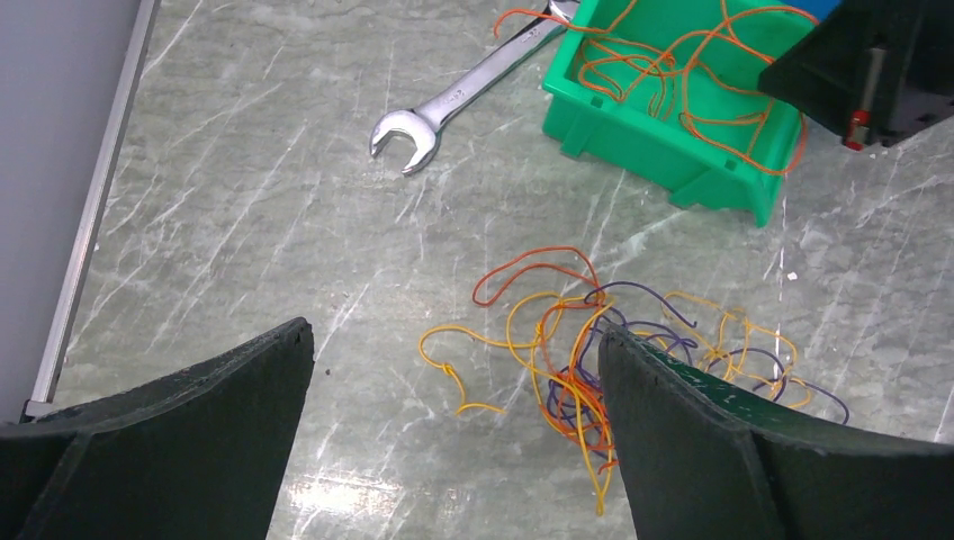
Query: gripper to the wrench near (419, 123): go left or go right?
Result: Pretty sure it's left.
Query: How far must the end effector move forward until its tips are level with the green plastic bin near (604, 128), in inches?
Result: 7.7 in along the approach axis.
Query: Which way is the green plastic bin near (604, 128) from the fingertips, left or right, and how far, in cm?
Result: 8.9 cm to the right, approximately.
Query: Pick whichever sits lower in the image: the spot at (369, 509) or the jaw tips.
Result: The spot at (369, 509) is lower in the image.
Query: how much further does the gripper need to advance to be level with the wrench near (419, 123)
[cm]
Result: The wrench near (419, 123) is 23.2 cm ahead.
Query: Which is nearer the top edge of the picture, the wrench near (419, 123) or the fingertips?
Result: The wrench near (419, 123) is nearer the top of the picture than the fingertips.
